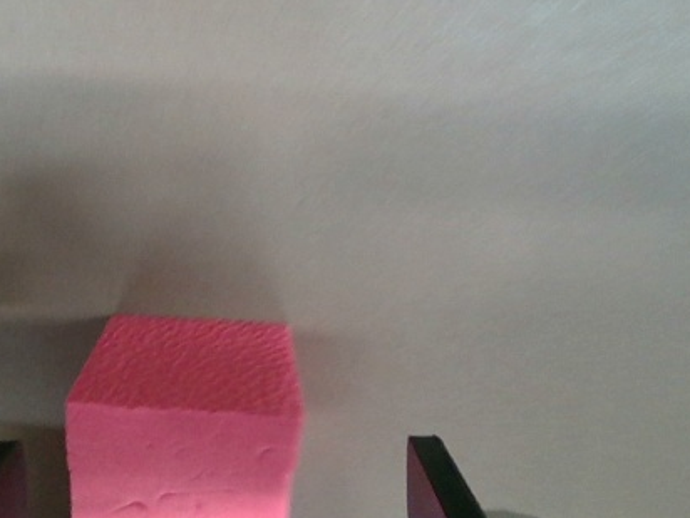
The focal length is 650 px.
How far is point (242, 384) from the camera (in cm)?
17.6
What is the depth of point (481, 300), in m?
0.221
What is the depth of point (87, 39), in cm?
20.1
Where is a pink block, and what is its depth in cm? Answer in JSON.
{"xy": [183, 408], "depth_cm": 16.0}
